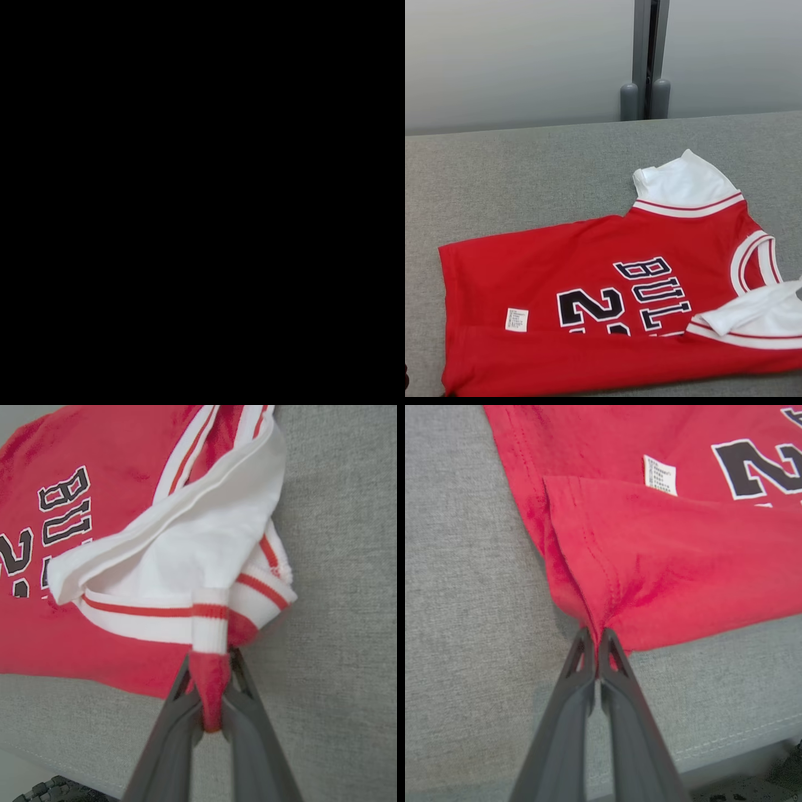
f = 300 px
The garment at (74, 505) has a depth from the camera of 21 centimetres.
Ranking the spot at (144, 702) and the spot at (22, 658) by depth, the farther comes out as the spot at (22, 658).
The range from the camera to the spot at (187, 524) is 12 centimetres.
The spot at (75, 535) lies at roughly 20 centimetres from the camera.
